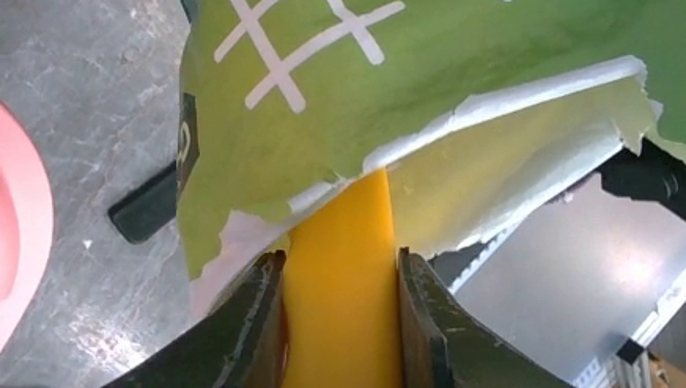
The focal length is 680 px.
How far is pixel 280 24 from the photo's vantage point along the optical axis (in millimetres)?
143

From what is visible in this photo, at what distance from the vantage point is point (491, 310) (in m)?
0.614

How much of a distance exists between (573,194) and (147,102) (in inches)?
16.73

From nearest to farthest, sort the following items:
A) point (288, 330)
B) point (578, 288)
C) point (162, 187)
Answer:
point (288, 330) → point (162, 187) → point (578, 288)

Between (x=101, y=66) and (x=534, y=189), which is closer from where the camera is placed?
(x=534, y=189)

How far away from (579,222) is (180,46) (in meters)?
0.454

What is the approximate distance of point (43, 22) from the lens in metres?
0.277

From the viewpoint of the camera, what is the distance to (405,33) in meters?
0.140

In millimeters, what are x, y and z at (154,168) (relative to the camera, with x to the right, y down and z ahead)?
(-93, -13, 339)

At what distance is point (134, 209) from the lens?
338mm

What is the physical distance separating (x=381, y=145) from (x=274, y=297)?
0.037 meters

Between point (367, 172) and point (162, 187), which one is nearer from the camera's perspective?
point (367, 172)

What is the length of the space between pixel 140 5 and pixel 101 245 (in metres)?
0.121

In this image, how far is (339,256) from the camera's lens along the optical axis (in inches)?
5.04

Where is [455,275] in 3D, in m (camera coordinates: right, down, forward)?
(0.090, 0.065, 0.546)

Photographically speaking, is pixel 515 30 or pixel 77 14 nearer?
pixel 515 30

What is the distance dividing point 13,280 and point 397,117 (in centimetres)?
14.9

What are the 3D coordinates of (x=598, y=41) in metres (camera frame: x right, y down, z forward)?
(0.055, -0.033, 0.145)

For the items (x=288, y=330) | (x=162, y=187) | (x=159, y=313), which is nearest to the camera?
(x=288, y=330)

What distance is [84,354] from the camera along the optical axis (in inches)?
14.38

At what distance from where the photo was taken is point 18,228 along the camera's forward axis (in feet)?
0.704

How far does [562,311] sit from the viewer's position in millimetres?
710
